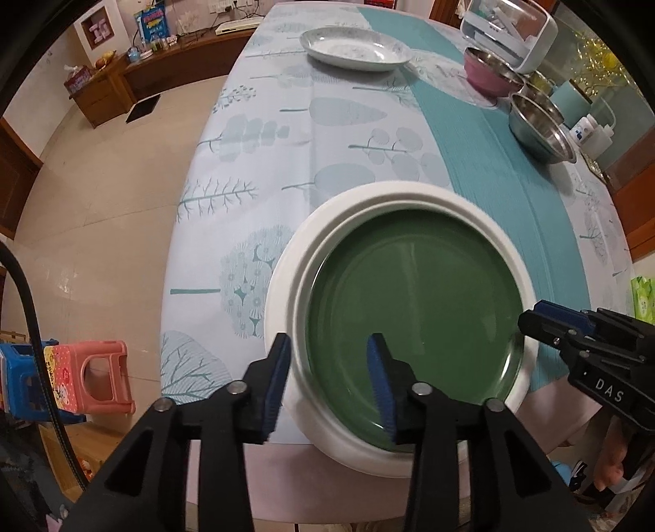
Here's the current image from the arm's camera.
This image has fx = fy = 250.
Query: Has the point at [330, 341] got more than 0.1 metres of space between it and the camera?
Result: yes
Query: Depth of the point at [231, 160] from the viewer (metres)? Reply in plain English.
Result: 0.205 metres or so.
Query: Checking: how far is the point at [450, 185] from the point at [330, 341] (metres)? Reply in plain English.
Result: About 0.186 metres apart.
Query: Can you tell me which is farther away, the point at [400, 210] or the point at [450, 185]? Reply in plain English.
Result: The point at [450, 185] sits farther back.
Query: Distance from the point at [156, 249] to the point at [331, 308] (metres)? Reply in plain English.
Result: Approximately 1.099 metres.
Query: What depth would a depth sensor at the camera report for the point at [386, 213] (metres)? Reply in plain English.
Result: The depth is 0.178 metres.
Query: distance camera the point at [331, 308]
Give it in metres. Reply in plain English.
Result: Its depth is about 0.161 metres.
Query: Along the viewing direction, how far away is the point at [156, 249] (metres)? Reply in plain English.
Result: 0.940 metres.
